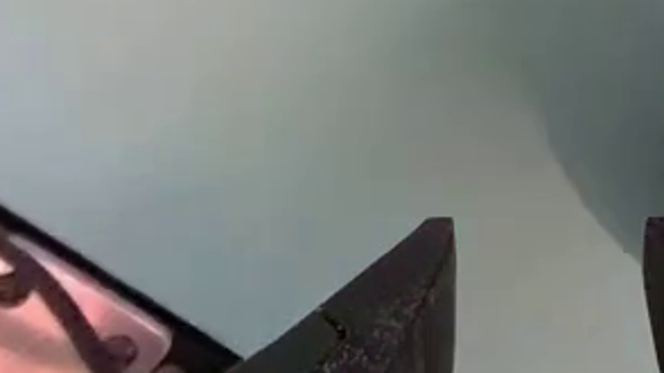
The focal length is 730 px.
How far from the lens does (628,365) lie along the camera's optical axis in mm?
241

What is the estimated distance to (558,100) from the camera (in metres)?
0.21

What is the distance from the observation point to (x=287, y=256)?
0.736 feet

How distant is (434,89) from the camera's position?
0.21 m

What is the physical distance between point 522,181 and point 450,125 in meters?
0.03

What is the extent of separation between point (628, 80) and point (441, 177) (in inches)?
2.56

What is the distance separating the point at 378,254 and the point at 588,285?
70 millimetres

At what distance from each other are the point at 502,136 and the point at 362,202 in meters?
0.05

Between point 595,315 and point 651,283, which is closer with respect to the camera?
point 651,283

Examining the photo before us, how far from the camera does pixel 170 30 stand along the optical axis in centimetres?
20.4

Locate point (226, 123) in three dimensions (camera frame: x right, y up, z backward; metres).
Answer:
(-0.028, 0.018, -0.212)

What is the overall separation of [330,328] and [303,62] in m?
0.14

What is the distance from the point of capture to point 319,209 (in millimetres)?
220

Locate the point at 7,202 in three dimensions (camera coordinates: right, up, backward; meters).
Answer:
(-0.084, -0.003, -0.217)

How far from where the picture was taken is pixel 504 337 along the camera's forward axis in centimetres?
23.6

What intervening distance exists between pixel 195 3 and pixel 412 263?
13.5cm

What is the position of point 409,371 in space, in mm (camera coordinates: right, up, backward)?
(8, -18, -72)

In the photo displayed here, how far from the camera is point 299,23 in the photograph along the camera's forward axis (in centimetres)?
20.4

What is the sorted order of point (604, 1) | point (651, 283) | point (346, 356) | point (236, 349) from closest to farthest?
point (346, 356)
point (651, 283)
point (604, 1)
point (236, 349)

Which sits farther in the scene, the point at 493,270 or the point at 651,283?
the point at 493,270

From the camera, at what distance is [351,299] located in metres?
0.08

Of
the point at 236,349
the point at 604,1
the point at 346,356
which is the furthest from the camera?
the point at 236,349

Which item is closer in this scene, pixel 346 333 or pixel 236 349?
pixel 346 333
